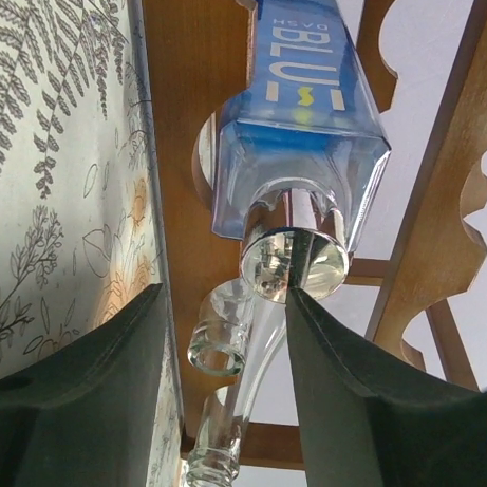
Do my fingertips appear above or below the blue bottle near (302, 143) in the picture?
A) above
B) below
B)
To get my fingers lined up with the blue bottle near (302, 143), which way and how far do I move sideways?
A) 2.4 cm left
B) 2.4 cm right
B)
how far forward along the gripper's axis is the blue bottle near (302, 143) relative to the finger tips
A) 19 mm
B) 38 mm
B)
